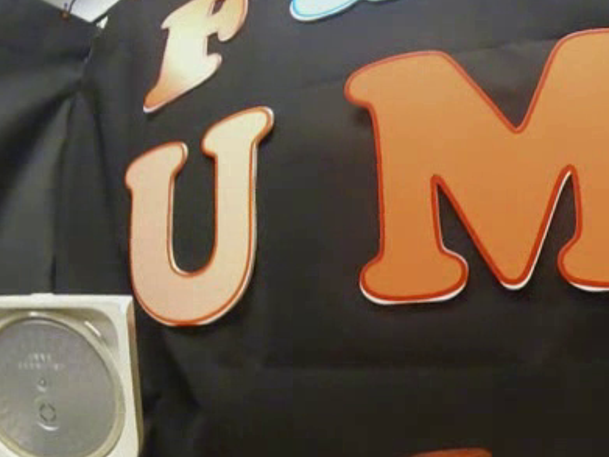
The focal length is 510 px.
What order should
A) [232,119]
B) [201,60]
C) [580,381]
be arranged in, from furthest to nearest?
1. [201,60]
2. [232,119]
3. [580,381]

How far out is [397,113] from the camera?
1.811 feet

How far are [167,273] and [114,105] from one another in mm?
444

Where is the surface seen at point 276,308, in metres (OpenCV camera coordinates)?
(-0.036, 0.110, 0.611)

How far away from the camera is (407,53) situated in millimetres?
564

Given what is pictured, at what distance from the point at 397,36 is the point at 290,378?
0.503 m

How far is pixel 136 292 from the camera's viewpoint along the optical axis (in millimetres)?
757

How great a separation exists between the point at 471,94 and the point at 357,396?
1.344 feet

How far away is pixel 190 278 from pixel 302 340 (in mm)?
202

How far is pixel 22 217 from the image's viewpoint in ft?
2.992

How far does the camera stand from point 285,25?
698 millimetres

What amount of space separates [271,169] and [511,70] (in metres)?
0.324

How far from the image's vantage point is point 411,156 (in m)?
0.534

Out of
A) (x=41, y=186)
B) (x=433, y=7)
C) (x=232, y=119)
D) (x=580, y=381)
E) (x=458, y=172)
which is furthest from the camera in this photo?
(x=41, y=186)

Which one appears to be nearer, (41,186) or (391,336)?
(391,336)

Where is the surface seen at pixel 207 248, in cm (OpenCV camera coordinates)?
(-13.3, 2.8, 68.1)

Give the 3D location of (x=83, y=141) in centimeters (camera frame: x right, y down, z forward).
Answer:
(-46.1, -21.9, 95.5)

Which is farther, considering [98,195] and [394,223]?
[98,195]

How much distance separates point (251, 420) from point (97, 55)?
37.56 inches

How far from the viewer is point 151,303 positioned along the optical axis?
730 mm

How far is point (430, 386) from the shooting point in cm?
49.8

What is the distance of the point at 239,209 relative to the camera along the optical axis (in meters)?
0.652

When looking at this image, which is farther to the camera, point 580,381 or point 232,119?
point 232,119
